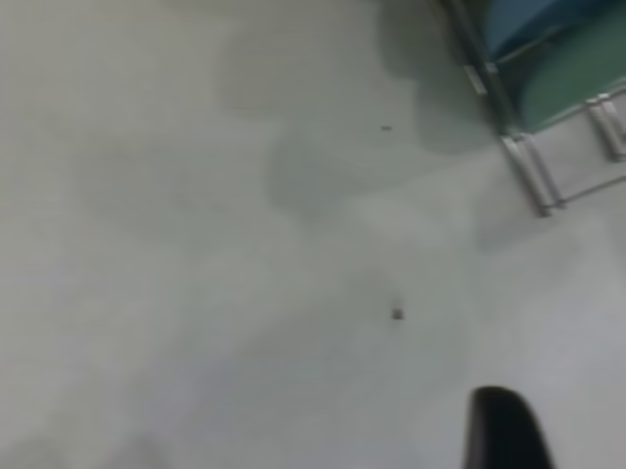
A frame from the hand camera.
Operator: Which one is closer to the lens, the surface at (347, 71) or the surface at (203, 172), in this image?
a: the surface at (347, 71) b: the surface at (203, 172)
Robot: b
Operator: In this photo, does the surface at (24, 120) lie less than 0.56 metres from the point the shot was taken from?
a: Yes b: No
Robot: a
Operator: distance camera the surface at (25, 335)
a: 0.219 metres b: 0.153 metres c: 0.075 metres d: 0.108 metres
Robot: a
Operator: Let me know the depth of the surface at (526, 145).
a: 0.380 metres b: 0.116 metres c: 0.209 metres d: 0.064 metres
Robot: a
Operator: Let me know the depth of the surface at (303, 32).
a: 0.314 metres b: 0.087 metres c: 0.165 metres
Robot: a
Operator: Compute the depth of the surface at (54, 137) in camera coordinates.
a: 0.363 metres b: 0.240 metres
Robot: b
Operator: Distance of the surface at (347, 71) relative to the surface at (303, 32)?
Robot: 0.024 metres.
